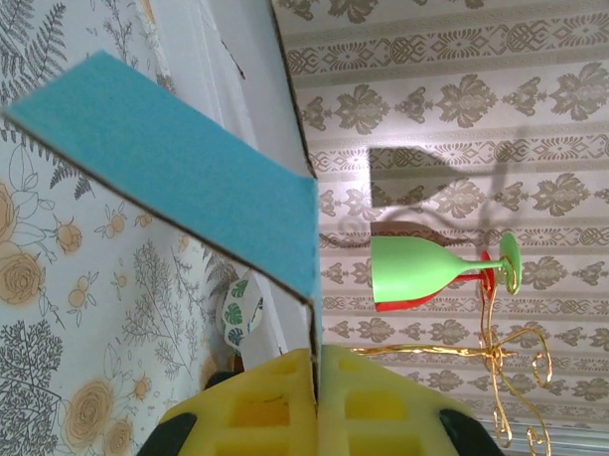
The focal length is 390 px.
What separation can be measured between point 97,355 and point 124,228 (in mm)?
91

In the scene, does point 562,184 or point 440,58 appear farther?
point 562,184

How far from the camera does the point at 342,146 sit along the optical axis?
0.557 m

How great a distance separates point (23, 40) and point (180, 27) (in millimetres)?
169

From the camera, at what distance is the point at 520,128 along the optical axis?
50.0 cm

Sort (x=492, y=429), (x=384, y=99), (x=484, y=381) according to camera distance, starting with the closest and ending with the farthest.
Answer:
(x=384, y=99)
(x=484, y=381)
(x=492, y=429)

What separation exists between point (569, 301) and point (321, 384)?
713mm

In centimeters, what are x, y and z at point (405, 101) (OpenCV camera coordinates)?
(13.4, -16.7, 50.8)

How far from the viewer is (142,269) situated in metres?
0.313

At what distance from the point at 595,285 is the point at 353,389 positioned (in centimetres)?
70.2

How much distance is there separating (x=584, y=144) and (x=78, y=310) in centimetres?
59.0

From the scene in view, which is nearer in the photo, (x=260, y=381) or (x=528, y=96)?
(x=260, y=381)

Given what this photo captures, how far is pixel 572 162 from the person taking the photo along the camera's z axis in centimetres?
51.0

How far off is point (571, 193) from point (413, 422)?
598 millimetres

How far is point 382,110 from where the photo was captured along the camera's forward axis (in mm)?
520

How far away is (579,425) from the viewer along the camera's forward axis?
2.570 ft

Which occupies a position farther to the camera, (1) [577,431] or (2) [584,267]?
(1) [577,431]

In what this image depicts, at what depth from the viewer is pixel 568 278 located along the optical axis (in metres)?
0.605

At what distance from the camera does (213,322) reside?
42.9 centimetres

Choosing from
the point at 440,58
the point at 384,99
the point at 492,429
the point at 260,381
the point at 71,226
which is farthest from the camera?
the point at 492,429

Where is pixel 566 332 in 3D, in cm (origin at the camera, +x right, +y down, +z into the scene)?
(45.8, 18.2, 66.3)

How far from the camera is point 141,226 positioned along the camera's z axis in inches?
12.29

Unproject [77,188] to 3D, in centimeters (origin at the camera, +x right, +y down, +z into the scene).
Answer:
(-14.6, -2.6, 25.0)
